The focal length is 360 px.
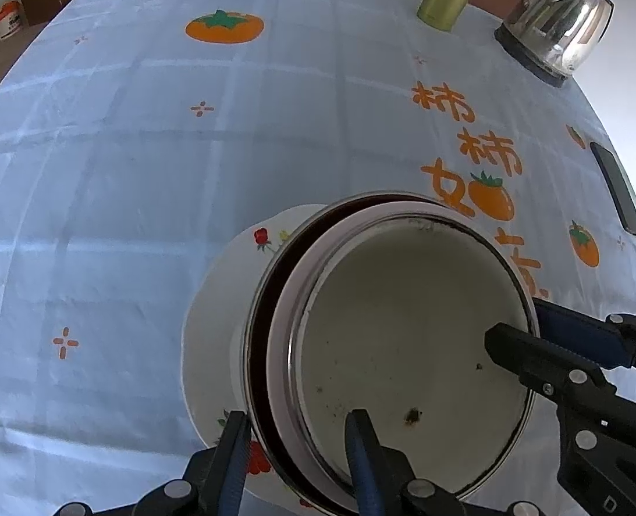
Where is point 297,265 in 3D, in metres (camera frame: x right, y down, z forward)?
(-0.006, 0.002, 0.111)

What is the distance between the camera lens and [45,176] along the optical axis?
0.771 ft

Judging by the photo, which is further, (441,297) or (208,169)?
(208,169)

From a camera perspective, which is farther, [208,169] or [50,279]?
[208,169]

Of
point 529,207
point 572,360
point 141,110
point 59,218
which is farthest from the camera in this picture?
point 529,207

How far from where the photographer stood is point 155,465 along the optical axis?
0.173 metres

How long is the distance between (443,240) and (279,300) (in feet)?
0.241

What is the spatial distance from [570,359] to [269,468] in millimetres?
145

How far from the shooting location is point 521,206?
0.327 metres

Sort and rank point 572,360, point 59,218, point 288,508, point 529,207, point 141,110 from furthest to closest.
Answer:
point 529,207, point 141,110, point 59,218, point 288,508, point 572,360

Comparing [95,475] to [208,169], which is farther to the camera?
[208,169]

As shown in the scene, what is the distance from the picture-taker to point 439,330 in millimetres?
157

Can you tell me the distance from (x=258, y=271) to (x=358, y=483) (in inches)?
5.29

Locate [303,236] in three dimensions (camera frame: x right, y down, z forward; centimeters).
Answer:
(-0.5, -0.7, 12.1)

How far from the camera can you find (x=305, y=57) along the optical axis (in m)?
0.347

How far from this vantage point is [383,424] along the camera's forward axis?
0.486 feet

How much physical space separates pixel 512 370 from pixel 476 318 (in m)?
0.030

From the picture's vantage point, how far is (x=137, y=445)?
6.91 inches

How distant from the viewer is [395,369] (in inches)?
6.19

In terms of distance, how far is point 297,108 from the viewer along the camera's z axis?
308mm

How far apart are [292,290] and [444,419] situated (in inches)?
3.90

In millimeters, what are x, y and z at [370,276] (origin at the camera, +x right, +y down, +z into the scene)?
(22, 7, 150)

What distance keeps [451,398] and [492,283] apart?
56mm
